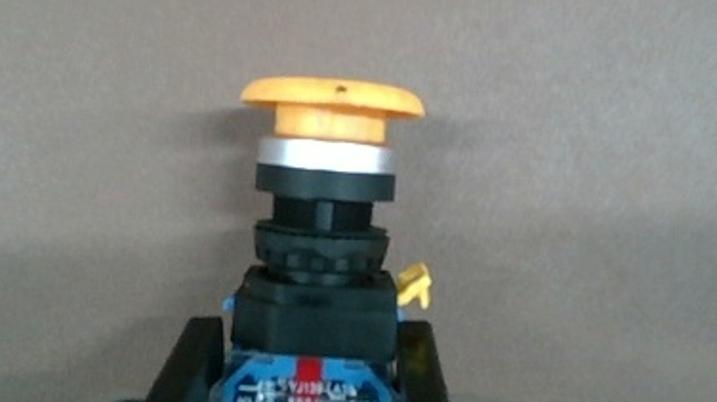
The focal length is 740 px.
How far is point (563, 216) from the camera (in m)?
0.176
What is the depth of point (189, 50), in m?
0.173
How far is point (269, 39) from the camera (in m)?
0.175
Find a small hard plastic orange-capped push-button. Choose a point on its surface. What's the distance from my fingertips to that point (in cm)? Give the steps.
Where the fingertips would meet: at (308, 390), depth ≈ 16.4 cm
Small hard plastic orange-capped push-button: at (317, 107), depth ≈ 14.0 cm
Forward = object depth − fingertip depth = 14.0 − 16.4 = -2.4 cm
Right of the fingertips ≈ 0.3 cm
Down from the fingertips ≈ -6.3 cm
Straight-line distance = √(forward² + right² + down²) = √((-2.4)² + 0.3² + (-6.3)²) = 6.7 cm
